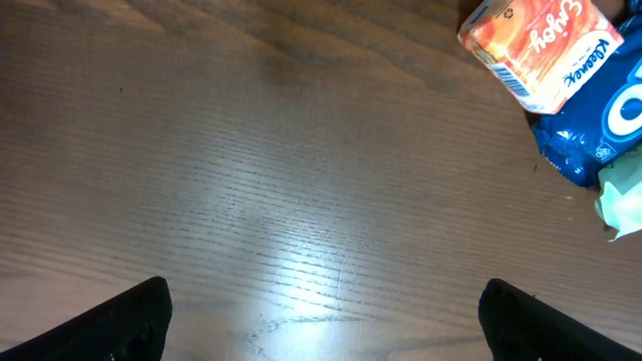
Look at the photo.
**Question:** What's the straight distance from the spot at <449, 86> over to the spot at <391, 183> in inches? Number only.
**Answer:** 2.9

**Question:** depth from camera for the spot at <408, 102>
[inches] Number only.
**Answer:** 8.3

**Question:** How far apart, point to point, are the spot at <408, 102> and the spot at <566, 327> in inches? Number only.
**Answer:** 6.5

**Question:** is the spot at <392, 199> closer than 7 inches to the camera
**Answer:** no

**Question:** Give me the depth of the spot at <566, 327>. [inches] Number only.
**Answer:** 2.6

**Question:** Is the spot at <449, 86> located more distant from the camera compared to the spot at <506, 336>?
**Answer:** yes

